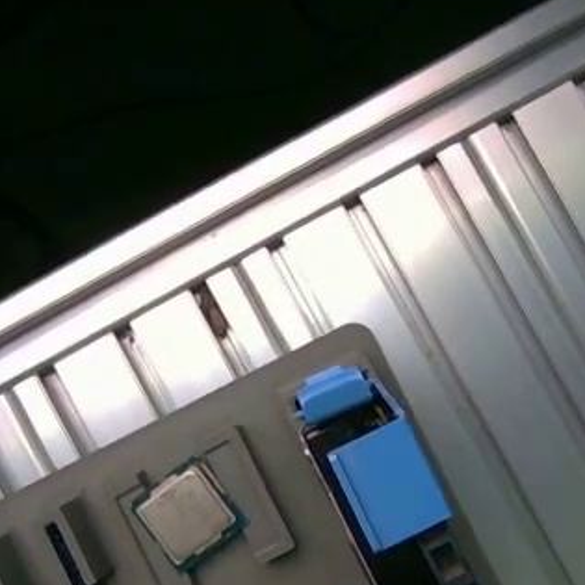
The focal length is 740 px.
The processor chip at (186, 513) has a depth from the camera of 0.311 m.
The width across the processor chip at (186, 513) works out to 0.033 m.
